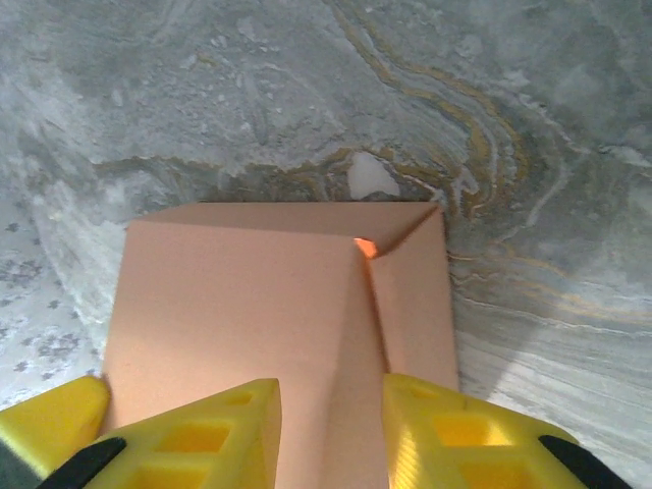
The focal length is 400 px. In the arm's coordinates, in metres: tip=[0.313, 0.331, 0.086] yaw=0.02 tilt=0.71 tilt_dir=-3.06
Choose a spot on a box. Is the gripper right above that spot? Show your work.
Box: at (246, 295)
Where the gripper would land: (408, 323)
Error right in the picture: about -0.053 m
Error up in the picture: about -0.004 m
Picture right, in the arm's axes = (cos(yaw), sin(yaw)) = (cos(0.02), sin(0.02)) = (1.000, 0.020)
Picture up, in the arm's axes = (-sin(yaw), cos(yaw)) = (-0.020, 1.000)
Move = error right * picture right + error up * picture up = -0.053 * (1.000, 0.020) + (-0.004) * (-0.020, 1.000) = (-0.053, -0.005) m
Target = tip + move = (0.313, 0.331) + (-0.053, -0.005) = (0.260, 0.326) m
Distance to move = sqrt((-0.053)^2 + (-0.005)^2) = 0.053 m
Lined up (within 0.02 m)? 0.053 >= 0.02, so no
